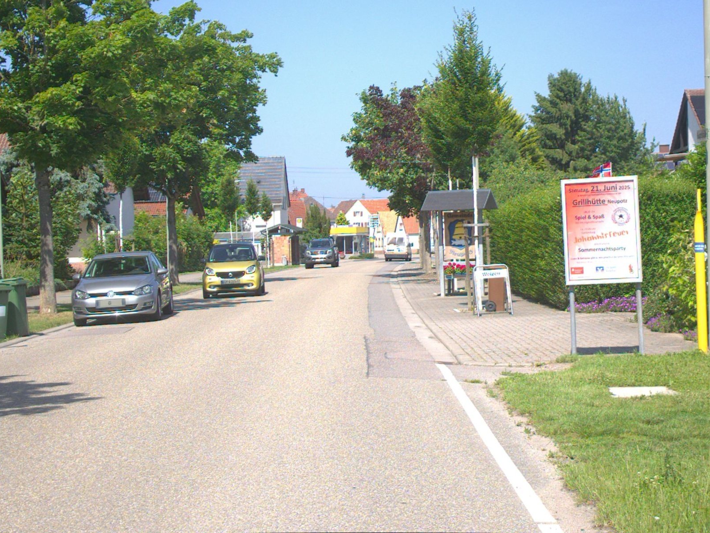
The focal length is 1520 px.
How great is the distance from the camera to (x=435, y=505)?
8.92 m

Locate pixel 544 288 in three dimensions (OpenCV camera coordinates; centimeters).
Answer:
(418, 49, 3346)

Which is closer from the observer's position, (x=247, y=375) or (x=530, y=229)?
(x=247, y=375)

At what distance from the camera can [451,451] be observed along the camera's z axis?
11202mm

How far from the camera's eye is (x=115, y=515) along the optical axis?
27.9ft

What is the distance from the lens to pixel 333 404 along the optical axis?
14.3 metres

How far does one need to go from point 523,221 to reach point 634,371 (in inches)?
838

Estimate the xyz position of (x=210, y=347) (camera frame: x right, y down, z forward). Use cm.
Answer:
(-210, 117, 2213)

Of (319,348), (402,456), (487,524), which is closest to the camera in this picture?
(487,524)

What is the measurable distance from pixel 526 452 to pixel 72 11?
76.9 ft

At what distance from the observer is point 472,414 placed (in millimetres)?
13614

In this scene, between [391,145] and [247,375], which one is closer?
[247,375]

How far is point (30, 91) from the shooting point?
3534 cm

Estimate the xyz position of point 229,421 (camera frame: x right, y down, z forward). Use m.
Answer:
(-1.07, 1.31, 12.97)

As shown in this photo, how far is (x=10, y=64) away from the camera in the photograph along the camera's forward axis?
33134 millimetres

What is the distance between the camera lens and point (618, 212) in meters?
18.3

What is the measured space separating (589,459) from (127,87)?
75.6 ft

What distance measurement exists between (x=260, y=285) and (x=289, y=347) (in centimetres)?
2175

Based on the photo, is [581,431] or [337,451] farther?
[581,431]

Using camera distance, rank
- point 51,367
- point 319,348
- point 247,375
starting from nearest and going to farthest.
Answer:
1. point 247,375
2. point 51,367
3. point 319,348

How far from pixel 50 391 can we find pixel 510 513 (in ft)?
28.4

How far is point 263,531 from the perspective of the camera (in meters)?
8.09

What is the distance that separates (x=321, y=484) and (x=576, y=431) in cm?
306
